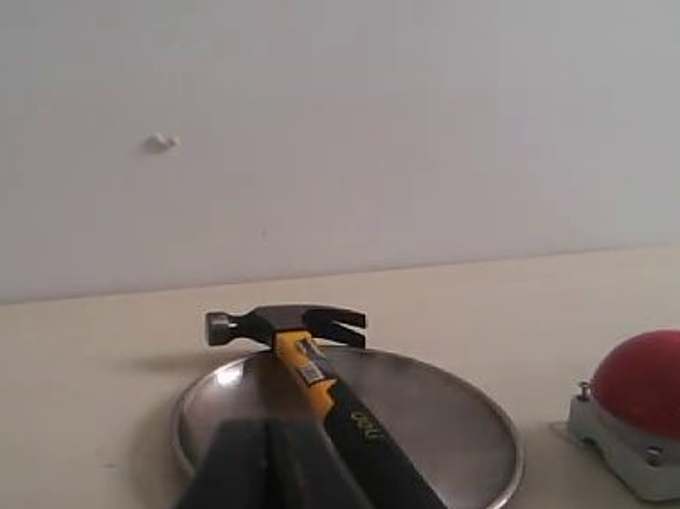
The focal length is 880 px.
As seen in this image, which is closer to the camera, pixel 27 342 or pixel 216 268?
pixel 27 342

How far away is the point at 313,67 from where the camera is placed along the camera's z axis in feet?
2.242

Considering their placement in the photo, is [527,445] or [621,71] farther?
[621,71]

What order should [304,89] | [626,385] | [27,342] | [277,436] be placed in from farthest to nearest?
[304,89] → [27,342] → [626,385] → [277,436]

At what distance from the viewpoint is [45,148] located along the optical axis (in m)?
0.633

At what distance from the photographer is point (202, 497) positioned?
9.2 cm

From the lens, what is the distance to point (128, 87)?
638 millimetres

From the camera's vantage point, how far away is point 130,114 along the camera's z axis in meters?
0.646

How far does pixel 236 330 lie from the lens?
59.5 centimetres

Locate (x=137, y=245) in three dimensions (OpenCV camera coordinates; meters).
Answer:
(-0.160, -0.007, 0.690)

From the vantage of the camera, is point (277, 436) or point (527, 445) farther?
point (527, 445)

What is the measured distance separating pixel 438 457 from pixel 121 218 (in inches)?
12.23

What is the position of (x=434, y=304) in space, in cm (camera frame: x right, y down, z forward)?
(7.6, 4.1, 72.4)

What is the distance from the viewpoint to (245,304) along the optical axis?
27.57 inches

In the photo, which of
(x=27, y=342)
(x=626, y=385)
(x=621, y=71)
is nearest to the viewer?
(x=626, y=385)

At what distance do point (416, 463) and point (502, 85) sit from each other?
36.4 centimetres

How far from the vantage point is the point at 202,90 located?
2.160 ft

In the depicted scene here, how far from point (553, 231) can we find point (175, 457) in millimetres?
457

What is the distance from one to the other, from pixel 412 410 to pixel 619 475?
122mm

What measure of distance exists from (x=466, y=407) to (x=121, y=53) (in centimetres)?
34.2

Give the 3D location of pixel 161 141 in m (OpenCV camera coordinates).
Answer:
(-0.136, -0.086, 0.663)

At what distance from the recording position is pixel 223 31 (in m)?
0.647

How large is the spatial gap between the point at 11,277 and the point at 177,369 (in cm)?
16.7
